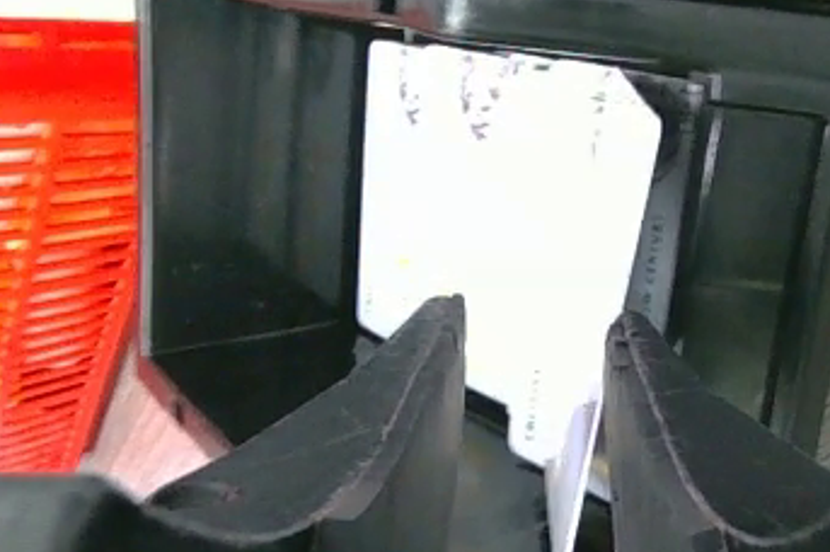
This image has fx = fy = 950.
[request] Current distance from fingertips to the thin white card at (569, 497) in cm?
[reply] 4.6 cm.
